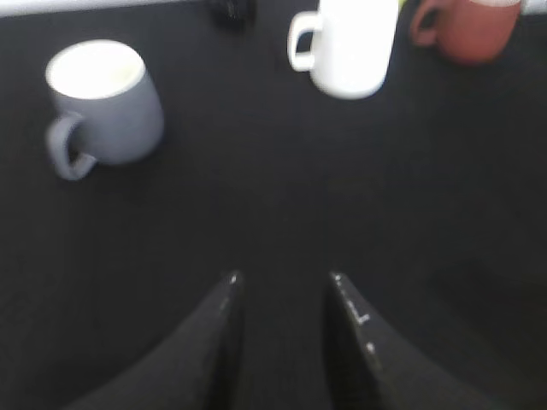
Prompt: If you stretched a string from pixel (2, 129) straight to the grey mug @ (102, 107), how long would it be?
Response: ~0.144 metres.

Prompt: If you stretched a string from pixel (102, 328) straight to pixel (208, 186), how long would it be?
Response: ~0.140 metres.

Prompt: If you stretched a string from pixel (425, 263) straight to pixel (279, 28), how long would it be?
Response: ~0.370 metres.

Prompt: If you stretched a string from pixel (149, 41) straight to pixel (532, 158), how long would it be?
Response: ~0.446 metres.

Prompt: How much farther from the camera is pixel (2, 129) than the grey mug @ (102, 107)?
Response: ~0.070 metres.

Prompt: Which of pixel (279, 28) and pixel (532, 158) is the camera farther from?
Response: Pixel (279, 28).

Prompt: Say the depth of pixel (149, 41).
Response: ~0.524 metres.

